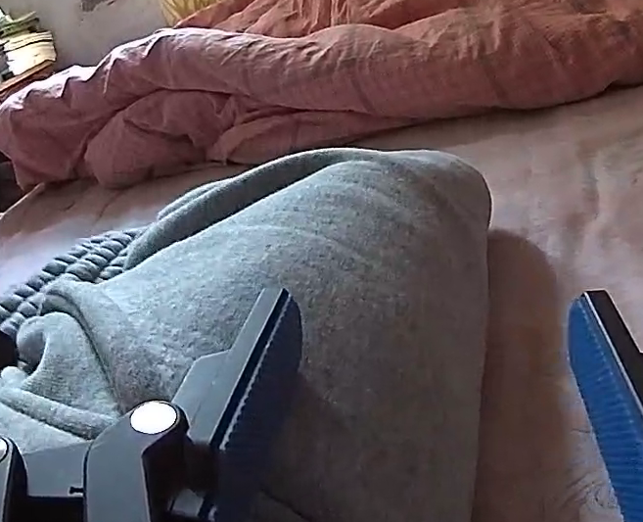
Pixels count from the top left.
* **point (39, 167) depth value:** 849mm
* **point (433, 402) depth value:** 162mm
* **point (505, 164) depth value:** 376mm
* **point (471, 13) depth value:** 458mm
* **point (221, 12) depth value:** 1149mm
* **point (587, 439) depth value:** 172mm
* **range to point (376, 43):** 480mm
